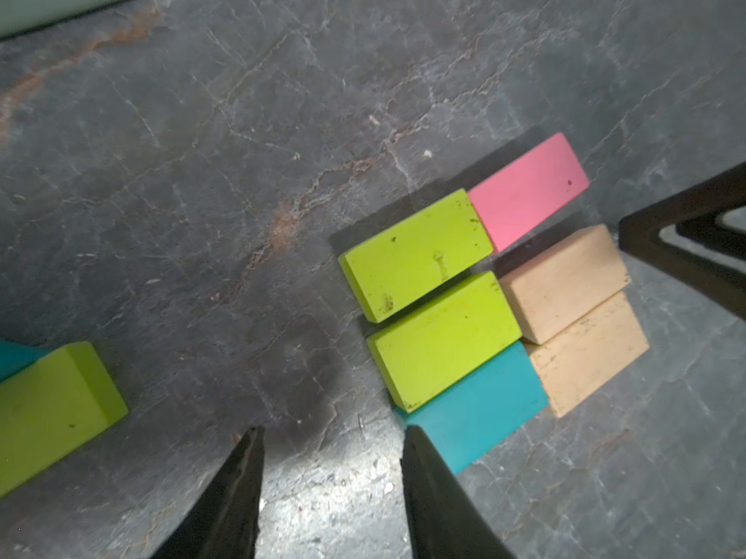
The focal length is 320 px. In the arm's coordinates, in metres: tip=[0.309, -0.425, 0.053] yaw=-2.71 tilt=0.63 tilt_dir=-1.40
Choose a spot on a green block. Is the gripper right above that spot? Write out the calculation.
Green block: pixel (400, 264)
Spot straight below the gripper: (315, 415)
Offset right in the image ≈ 0.033 m
Offset up in the image ≈ 0.057 m
Image right, in the arm's axes = (cos(yaw), sin(yaw)) = (cos(-2.71), sin(-2.71)) = (-0.908, -0.418)
Image up, in the arm's axes = (-sin(yaw), cos(yaw)) = (0.418, -0.908)
Move = offset right × image right + offset up × image up = 0.033 × (-0.908, -0.418) + 0.057 × (0.418, -0.908) = (-0.006, -0.066) m
Goal = tip + move = (0.309, -0.425) + (-0.006, -0.066) = (0.303, -0.491) m
Distance to move = √((-0.006)² + (-0.066)²) = 0.066 m
Lined up (within 0.02 m)? 0.066 ≥ 0.02, so no
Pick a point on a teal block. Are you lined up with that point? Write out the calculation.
Teal block: pixel (498, 397)
Spot straight below the gripper: (315, 415)
Offset right in the image ≈ 0.075 m
Offset up in the image ≈ 0.006 m
Image right, in the arm's axes = (cos(yaw), sin(yaw)) = (cos(-2.71), sin(-2.71)) = (-0.908, -0.418)
Image up, in the arm's axes = (-sin(yaw), cos(yaw)) = (0.418, -0.908)
Move = offset right × image right + offset up × image up = 0.075 × (-0.908, -0.418) + 0.006 × (0.418, -0.908) = (-0.066, -0.037) m
Goal = tip + move = (0.309, -0.425) + (-0.066, -0.037) = (0.243, -0.462) m
Distance to move = √((-0.066)² + (-0.037)²) = 0.076 m
Lined up (within 0.02 m)? 0.076 ≥ 0.02, so no
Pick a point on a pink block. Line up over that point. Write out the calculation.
Pink block: pixel (529, 190)
Spot straight below the gripper: (315, 415)
Offset right in the image ≈ 0.095 m
Offset up in the image ≈ 0.091 m
Image right, in the arm's axes = (cos(yaw), sin(yaw)) = (cos(-2.71), sin(-2.71)) = (-0.908, -0.418)
Image up, in the arm's axes = (-sin(yaw), cos(yaw)) = (0.418, -0.908)
Move = offset right × image right + offset up × image up = 0.095 × (-0.908, -0.418) + 0.091 × (0.418, -0.908) = (-0.048, -0.122) m
Goal = tip + move = (0.309, -0.425) + (-0.048, -0.122) = (0.261, -0.547) m
Distance to move = √((-0.048)² + (-0.122)²) = 0.131 m
Lined up already (within 0.02 m)? 0.131 ≥ 0.02, so no
